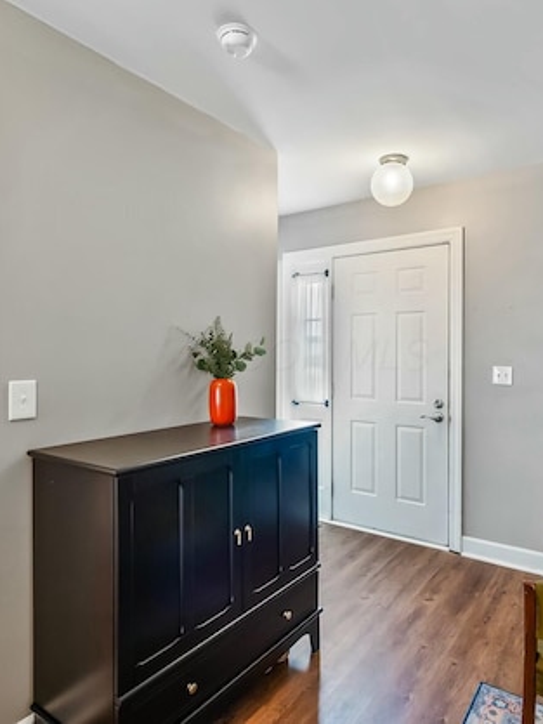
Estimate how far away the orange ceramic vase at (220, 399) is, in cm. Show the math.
Opposite edges: (222, 378), (222, 427)
True size: about 21.5 cm
Size in pixels = 427 - 378 = 49 px
Focal length: about 500 px
Distance from the camera = focal length * true size / size in pixels = 500 * 21.5 / 49 = 219.4 cm
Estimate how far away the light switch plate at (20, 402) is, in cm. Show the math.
Opposite edges: (22, 379), (22, 420)
True size: about 13.5 cm
Size in pixels = 420 - 379 = 41 px
Distance from the camera = focal length * true size / size in pixels = 500 * 13.5 / 41 = 164.6 cm
